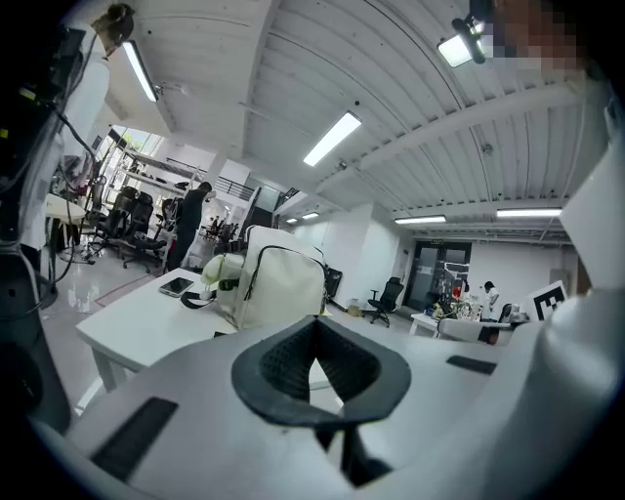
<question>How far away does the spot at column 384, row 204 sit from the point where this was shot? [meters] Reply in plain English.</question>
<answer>From where the picture was taken, the spot at column 384, row 204 is about 3.51m away.</answer>
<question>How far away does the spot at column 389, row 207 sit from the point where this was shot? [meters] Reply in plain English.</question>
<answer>From where the picture was taken, the spot at column 389, row 207 is about 3.58m away.</answer>
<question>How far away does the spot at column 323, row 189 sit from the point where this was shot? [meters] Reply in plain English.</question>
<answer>From where the picture was taken, the spot at column 323, row 189 is about 3.40m away.</answer>
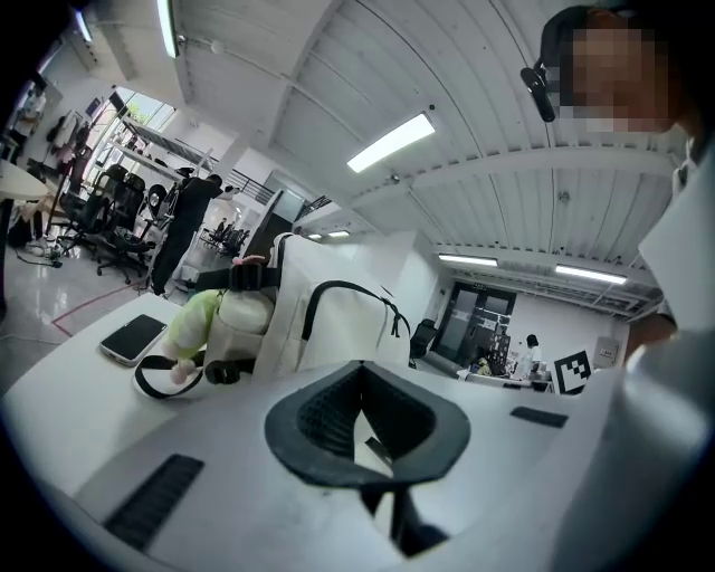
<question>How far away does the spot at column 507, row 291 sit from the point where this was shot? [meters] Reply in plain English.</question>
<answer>From where the picture was taken, the spot at column 507, row 291 is about 3.72m away.</answer>
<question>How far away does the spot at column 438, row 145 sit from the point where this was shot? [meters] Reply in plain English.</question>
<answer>From where the picture was taken, the spot at column 438, row 145 is about 1.49m away.</answer>
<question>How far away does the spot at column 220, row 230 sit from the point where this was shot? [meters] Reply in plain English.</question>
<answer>From where the picture was taken, the spot at column 220, row 230 is about 4.87m away.</answer>
